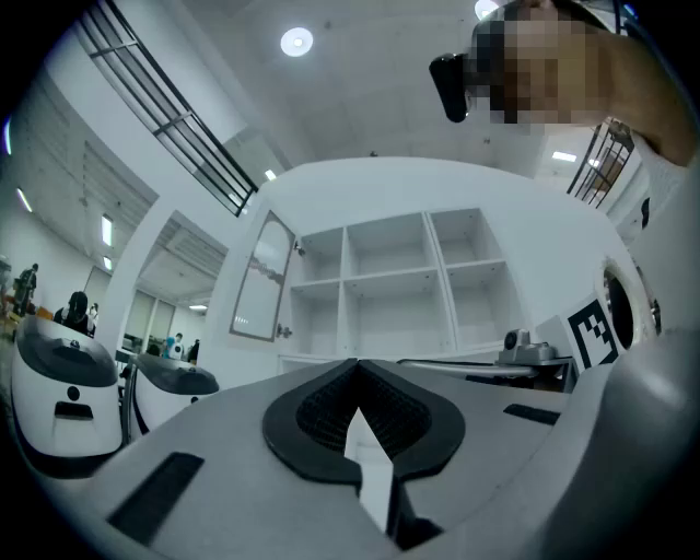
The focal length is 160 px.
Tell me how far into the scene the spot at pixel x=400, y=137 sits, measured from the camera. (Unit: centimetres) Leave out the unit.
277.3

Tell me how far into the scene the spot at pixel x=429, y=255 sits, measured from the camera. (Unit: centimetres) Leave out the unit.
70.1

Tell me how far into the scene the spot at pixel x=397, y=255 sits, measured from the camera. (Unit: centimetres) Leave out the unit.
93.1

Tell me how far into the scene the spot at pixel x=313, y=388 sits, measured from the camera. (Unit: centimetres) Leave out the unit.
7.1

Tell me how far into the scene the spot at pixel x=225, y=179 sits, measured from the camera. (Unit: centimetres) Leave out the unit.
176.7

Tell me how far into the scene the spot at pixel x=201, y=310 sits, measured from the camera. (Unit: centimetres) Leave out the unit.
372.0

